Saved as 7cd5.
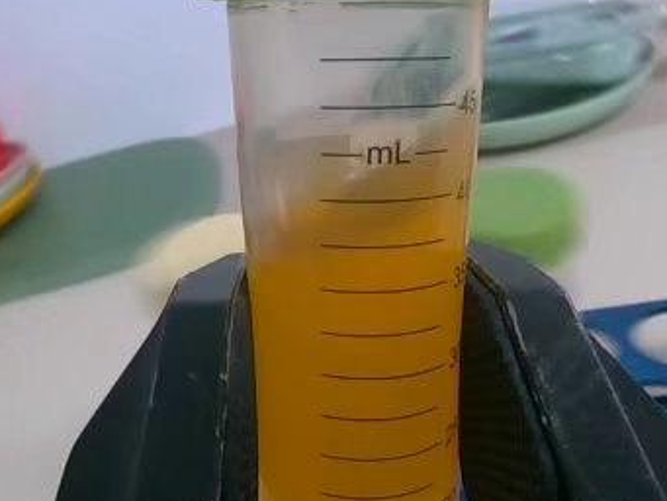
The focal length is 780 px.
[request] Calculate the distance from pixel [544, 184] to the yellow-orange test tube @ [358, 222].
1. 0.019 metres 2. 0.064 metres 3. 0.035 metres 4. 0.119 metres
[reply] 4.
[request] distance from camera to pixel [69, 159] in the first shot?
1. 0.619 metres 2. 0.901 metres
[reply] 1.
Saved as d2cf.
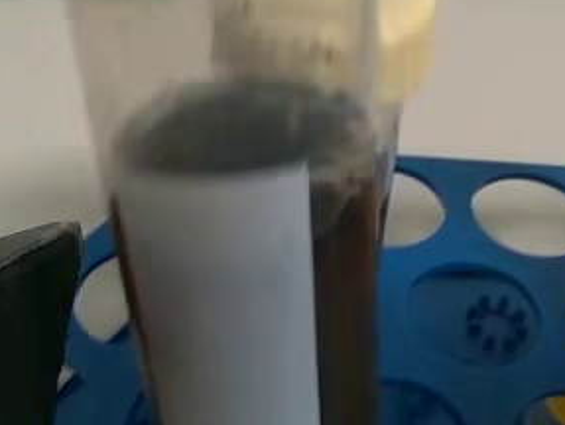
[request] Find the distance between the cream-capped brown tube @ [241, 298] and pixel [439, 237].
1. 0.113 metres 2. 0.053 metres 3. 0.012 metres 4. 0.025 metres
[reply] 1.
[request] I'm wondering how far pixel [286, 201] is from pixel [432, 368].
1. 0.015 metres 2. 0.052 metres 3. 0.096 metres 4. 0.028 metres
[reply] 3.
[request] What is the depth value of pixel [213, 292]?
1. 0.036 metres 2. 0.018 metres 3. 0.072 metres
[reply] 3.
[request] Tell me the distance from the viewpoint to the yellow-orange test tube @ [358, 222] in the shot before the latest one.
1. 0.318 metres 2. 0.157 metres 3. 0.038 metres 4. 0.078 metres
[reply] 4.
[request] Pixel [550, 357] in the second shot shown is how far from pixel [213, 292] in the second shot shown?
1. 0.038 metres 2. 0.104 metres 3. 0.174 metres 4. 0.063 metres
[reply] 2.
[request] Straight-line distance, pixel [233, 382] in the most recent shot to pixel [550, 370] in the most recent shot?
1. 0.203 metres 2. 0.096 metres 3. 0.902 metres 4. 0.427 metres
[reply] 2.
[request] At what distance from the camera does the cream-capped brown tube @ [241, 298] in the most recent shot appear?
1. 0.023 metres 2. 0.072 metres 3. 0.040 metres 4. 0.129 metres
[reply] 2.
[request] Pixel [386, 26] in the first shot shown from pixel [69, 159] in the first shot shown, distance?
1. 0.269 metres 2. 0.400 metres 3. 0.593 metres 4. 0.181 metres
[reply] 3.
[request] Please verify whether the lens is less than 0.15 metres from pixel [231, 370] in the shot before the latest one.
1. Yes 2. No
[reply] 1.
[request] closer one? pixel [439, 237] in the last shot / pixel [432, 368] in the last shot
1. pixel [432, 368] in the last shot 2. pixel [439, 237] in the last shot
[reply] 1.
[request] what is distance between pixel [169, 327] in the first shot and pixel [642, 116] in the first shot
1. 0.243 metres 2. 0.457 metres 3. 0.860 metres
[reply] 2.
